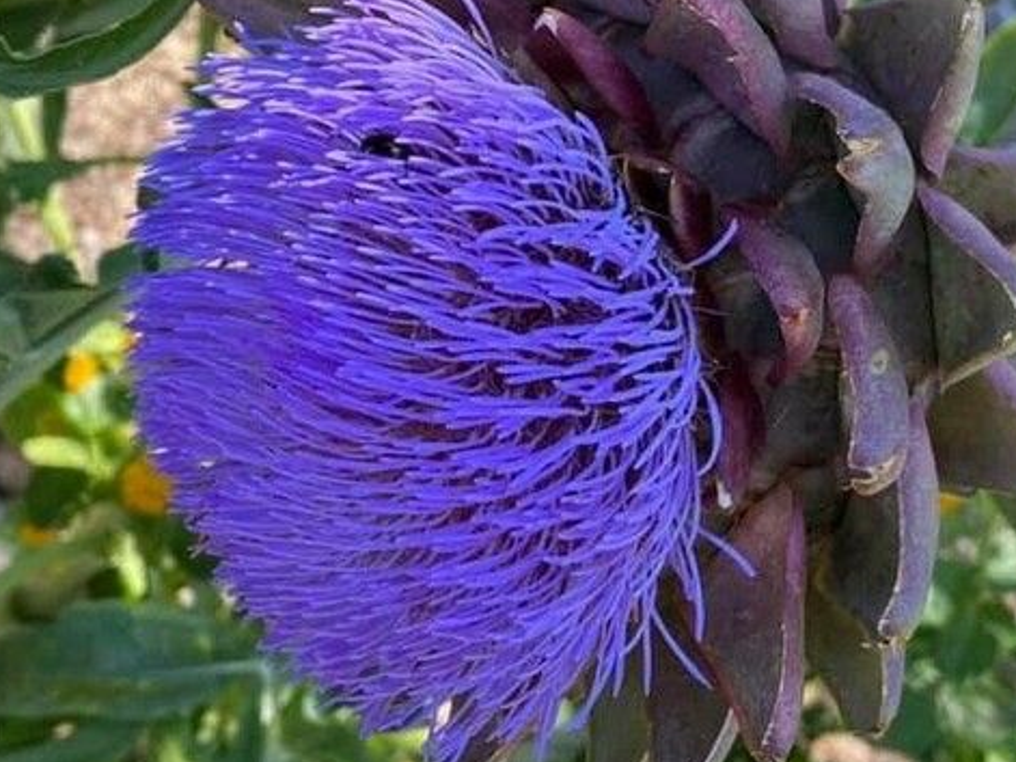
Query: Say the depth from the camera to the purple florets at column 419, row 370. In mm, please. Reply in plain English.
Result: It's about 412 mm away.
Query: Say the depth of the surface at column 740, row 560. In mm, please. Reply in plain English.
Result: It's about 407 mm away.
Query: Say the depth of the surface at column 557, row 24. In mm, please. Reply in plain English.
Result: It's about 405 mm away.
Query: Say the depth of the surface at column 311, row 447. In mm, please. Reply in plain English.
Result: It's about 415 mm away.
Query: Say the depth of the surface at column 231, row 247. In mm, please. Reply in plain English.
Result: It's about 417 mm away.
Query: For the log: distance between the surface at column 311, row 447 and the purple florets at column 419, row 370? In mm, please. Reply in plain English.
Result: Looks like 18 mm.
